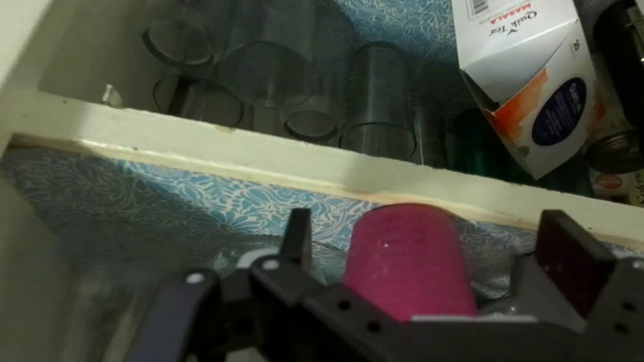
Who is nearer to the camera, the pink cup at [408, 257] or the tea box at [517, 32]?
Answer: Pretty sure it's the pink cup.
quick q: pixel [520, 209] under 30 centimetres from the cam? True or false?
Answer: True
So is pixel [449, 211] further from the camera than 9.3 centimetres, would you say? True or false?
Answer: True
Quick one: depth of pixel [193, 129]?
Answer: Depth: 19.7 centimetres.
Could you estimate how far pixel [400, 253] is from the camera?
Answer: Looks like 19.6 centimetres.
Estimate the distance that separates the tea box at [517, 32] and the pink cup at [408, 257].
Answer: Best guess: 25.0 centimetres.
